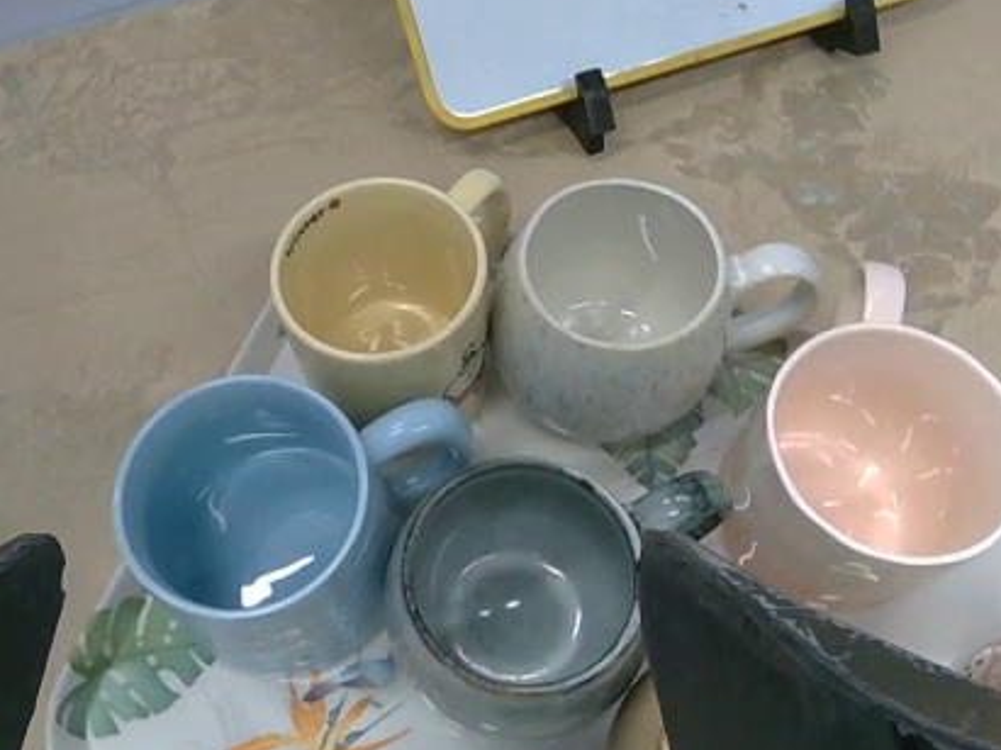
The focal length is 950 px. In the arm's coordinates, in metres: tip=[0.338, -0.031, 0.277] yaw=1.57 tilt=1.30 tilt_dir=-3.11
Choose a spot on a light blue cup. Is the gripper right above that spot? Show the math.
Light blue cup: pixel (247, 512)
Going straight down, the gripper lands at: (425, 745)
Offset right in the image ~ -0.073 m
Offset up in the image ~ 0.091 m
Image right, in the arm's axes = (cos(yaw), sin(yaw)) = (cos(1.57), sin(1.57)) = (0.001, 1.000)
Image up, in the arm's axes = (-sin(yaw), cos(yaw)) = (-1.000, 0.001)
Move = offset right * image right + offset up * image up = -0.073 * (0.001, 1.000) + 0.091 * (-1.000, 0.001) = (-0.091, -0.073) m
New position = tip + move = (0.338, -0.031) + (-0.091, -0.073) = (0.247, -0.104) m
Distance to move = sqrt((-0.091)**2 + (-0.073)**2) = 0.117 m
Lined up (within 0.02 m)? 0.117 >= 0.02, so no
